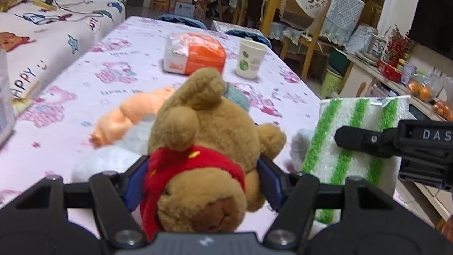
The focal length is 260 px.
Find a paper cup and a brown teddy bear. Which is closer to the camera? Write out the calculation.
Paper cup: at (252, 51), depth ≈ 54.4 cm
Brown teddy bear: at (206, 147), depth ≈ 11.7 cm
Comparison: 11.7 < 54.4
Answer: brown teddy bear
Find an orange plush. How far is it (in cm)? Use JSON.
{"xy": [113, 125], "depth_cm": 25.2}
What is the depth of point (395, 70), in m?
1.175
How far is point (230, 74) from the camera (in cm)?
56.7
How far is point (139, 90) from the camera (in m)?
0.401
